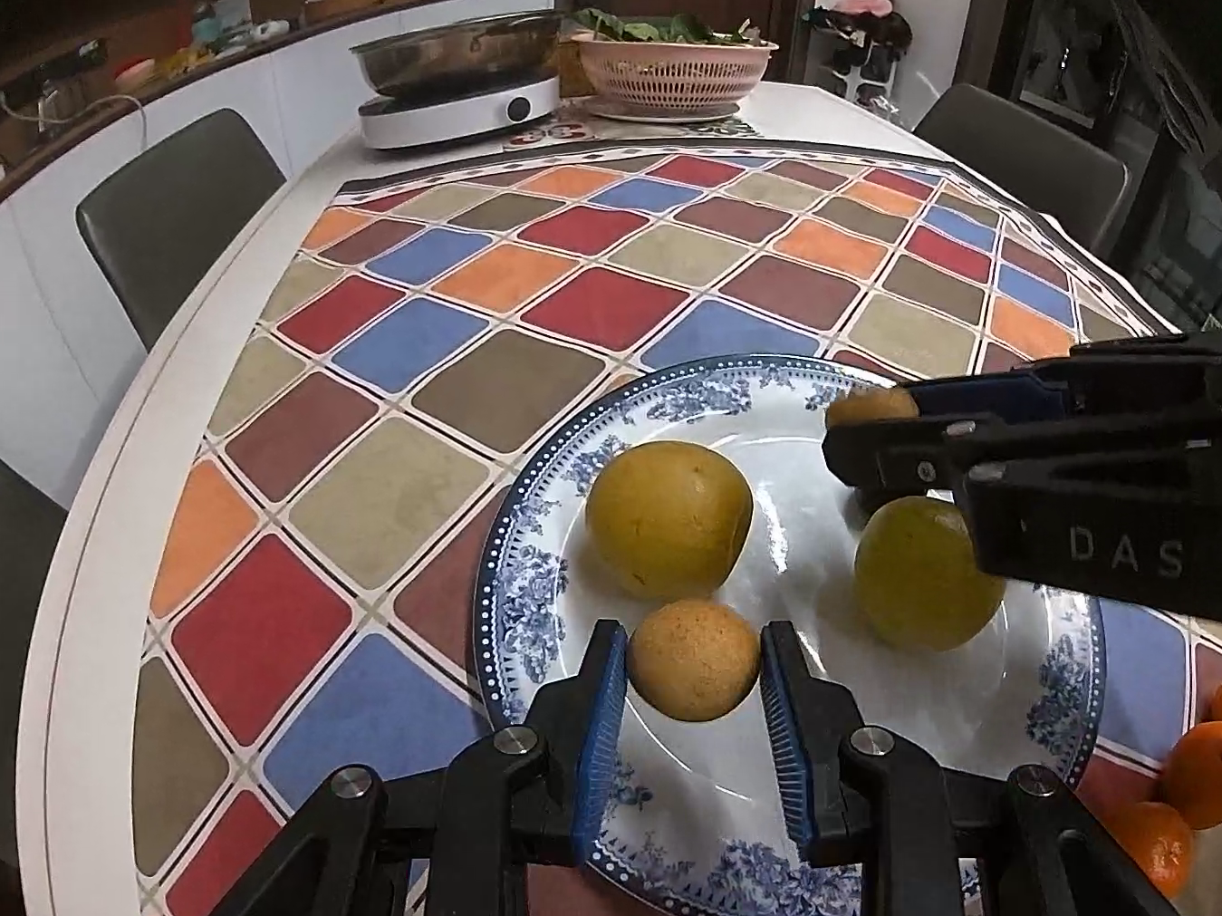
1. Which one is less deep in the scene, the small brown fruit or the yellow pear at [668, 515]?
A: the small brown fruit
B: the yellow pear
A
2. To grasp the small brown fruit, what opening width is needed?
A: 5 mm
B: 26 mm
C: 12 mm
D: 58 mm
B
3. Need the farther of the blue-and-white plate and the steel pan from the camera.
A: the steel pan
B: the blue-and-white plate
A
